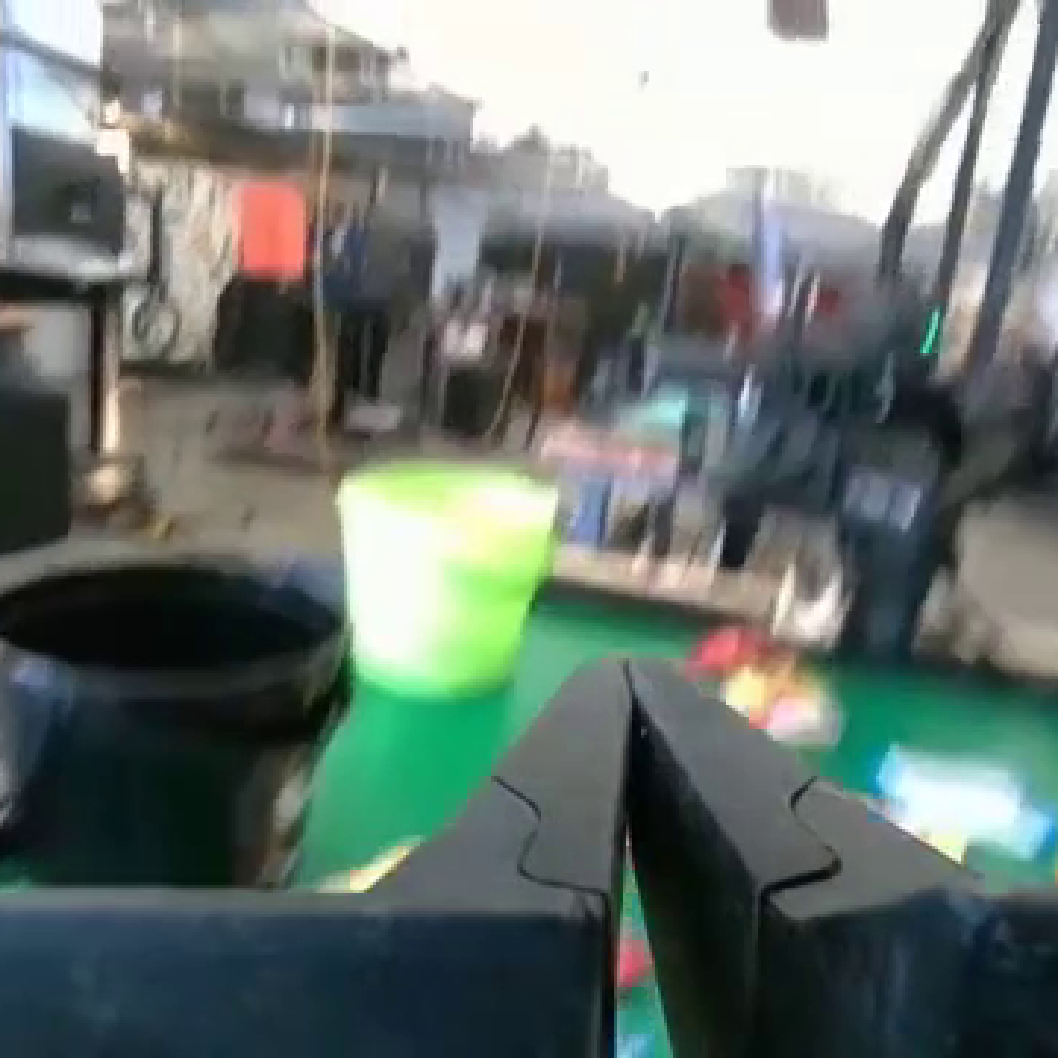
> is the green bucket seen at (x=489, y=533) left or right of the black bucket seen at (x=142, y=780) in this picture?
Right
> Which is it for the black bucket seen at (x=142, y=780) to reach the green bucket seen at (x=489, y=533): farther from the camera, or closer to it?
Farther
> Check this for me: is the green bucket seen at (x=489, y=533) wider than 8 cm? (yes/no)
Yes
